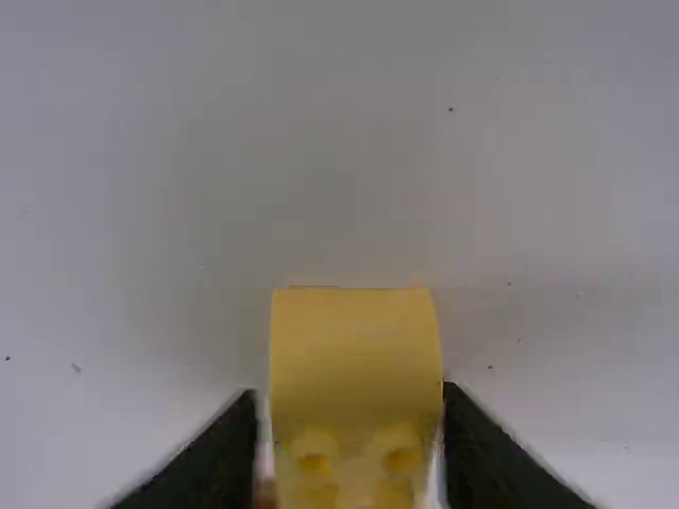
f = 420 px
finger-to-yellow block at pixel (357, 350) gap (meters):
0.026
